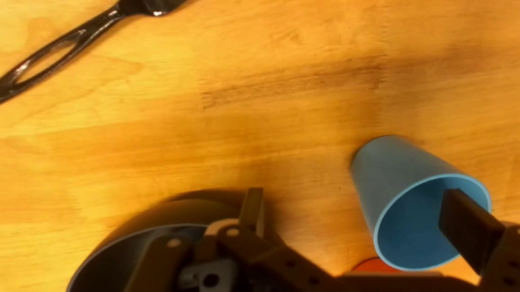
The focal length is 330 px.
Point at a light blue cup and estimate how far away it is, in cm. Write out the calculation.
Position in the image: (402, 178)
Opposite edges: (380, 257), (437, 157)
Size in pixels = √((437 − 380)² + (257 − 157)²) = 115 px
Physical size ≈ 7.4 cm
Depth = focal length × physical size / size in pixels = 330 × 7.4 / 115 = 21.2 cm
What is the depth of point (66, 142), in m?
0.234
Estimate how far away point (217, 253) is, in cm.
11.2
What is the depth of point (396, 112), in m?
0.261
